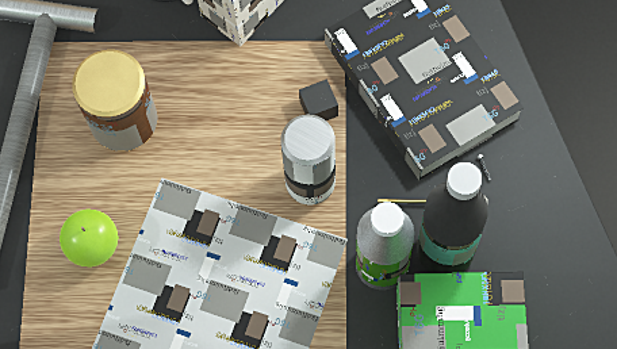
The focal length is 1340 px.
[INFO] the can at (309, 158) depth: 1.30 m.
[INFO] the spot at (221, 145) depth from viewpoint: 1.45 m.
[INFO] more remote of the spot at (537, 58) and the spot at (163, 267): The spot at (537, 58).
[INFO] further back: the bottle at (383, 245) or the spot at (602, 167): The spot at (602, 167).
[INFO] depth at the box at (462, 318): 1.31 m.
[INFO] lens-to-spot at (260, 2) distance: 1.44 m.
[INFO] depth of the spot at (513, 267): 1.40 m.
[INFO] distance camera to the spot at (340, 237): 1.41 m.
